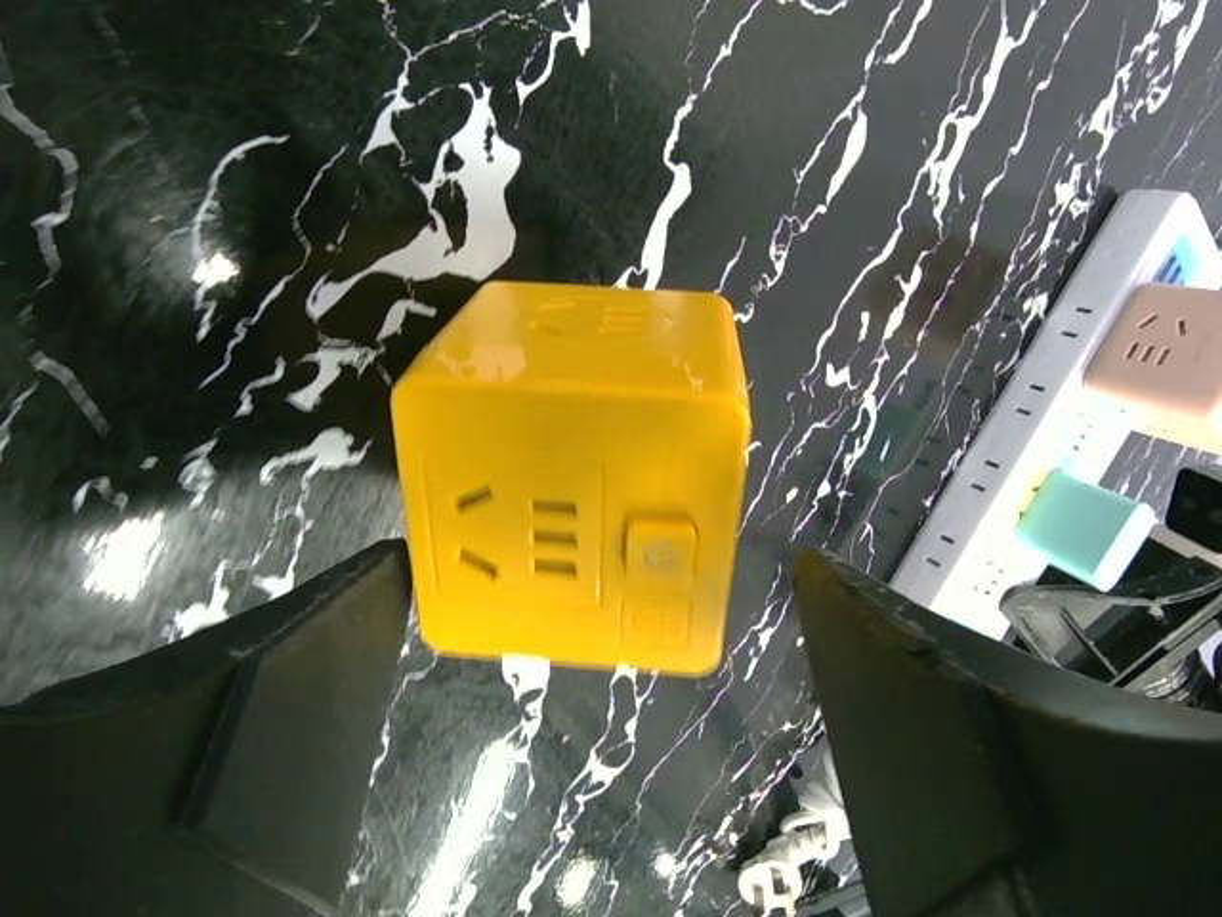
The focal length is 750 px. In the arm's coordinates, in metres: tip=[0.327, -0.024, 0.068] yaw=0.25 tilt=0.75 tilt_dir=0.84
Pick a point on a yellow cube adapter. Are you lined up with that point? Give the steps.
Yellow cube adapter: pixel (569, 419)
Where the gripper would land if lowered vertically: (604, 562)
Offset right in the image: about -0.013 m
Offset up in the image: about 0.037 m
Image right, in the arm's axes = (cos(yaw), sin(yaw)) = (cos(0.25), sin(0.25)) = (0.969, 0.247)
Image up, in the arm's axes = (-sin(yaw), cos(yaw)) = (-0.247, 0.969)
Move = offset right * image right + offset up * image up = -0.013 * (0.969, 0.247) + 0.037 * (-0.247, 0.969) = (-0.022, 0.033) m
New position = tip + move = (0.327, -0.024) + (-0.022, 0.033) = (0.305, 0.009) m
Distance to move = sqrt((-0.022)^2 + 0.033^2) = 0.040 m
Lined up (within 0.02 m)? 0.040 >= 0.02, so no
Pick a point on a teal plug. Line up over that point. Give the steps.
Teal plug: pixel (1089, 530)
Where the gripper would land if lowered vertically: (604, 562)
Offset right in the image: about 0.275 m
Offset up in the image: about -0.092 m, after correcting for the viewing angle (in raw pixels, the point is above the landing spot)
Image right, in the arm's axes = (cos(yaw), sin(yaw)) = (cos(0.25), sin(0.25)) = (0.969, 0.247)
Image up, in the arm's axes = (-sin(yaw), cos(yaw)) = (-0.247, 0.969)
Move = offset right * image right + offset up * image up = 0.275 * (0.969, 0.247) + (-0.092) * (-0.247, 0.969) = (0.289, -0.021) m
New position = tip + move = (0.327, -0.024) + (0.289, -0.021) = (0.616, -0.045) m
Distance to move = sqrt(0.289^2 + (-0.021)^2) = 0.290 m
Lined up already (within 0.02 m)? 0.290 >= 0.02, so no
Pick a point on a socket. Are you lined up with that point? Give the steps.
Socket: pixel (1045, 425)
Where the gripper would land if lowered vertically: (604, 562)
Offset right in the image: about 0.280 m
Offset up in the image: about -0.053 m, after correcting for the viewing angle (in raw pixels, the point is above the landing spot)
Image right, in the arm's axes = (cos(yaw), sin(yaw)) = (cos(0.25), sin(0.25)) = (0.969, 0.247)
Image up, in the arm's axes = (-sin(yaw), cos(yaw)) = (-0.247, 0.969)
Move = offset right * image right + offset up * image up = 0.280 * (0.969, 0.247) + (-0.053) * (-0.247, 0.969) = (0.284, 0.018) m
New position = tip + move = (0.327, -0.024) + (0.284, 0.018) = (0.611, -0.006) m
Distance to move = sqrt(0.284^2 + 0.018^2) = 0.285 m
Lined up (within 0.02 m)? 0.285 >= 0.02, so no
